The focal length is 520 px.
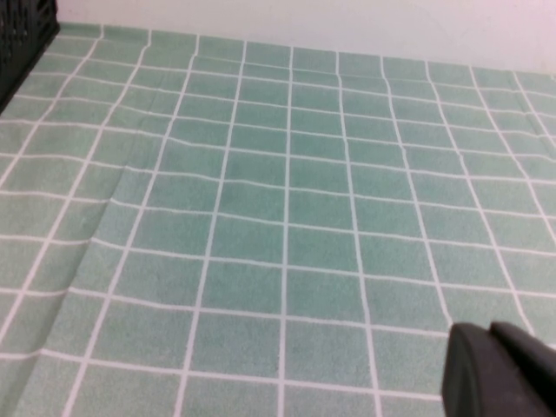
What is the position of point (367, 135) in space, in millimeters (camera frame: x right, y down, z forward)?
(79, -66, 433)

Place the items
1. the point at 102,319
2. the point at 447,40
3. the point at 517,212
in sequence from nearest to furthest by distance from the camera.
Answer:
the point at 102,319, the point at 517,212, the point at 447,40

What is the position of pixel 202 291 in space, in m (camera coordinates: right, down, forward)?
(-0.039, 0.043, 0.296)

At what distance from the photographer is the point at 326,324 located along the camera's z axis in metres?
0.290

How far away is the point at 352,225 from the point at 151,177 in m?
0.141

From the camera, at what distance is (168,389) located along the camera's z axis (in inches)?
9.89

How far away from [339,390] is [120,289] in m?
0.128

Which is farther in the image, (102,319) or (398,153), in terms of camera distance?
(398,153)

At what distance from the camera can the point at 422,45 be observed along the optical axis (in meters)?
0.529

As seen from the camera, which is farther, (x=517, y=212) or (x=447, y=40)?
(x=447, y=40)

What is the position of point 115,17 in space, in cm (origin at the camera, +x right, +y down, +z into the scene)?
(-15.1, -19.1, 51.2)

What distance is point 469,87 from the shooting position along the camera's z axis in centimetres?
51.2

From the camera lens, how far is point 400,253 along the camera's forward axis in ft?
1.109

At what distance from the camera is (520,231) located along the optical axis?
368 mm

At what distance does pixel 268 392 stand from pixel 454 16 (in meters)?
0.414

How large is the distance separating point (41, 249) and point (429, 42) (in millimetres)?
412

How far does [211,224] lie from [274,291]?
0.065 m

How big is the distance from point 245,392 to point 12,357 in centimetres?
11.3

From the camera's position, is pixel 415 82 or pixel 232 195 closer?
pixel 232 195

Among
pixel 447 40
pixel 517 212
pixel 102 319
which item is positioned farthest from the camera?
pixel 447 40

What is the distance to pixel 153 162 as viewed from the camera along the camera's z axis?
1.229 ft

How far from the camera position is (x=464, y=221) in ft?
1.211

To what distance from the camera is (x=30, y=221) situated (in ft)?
1.053
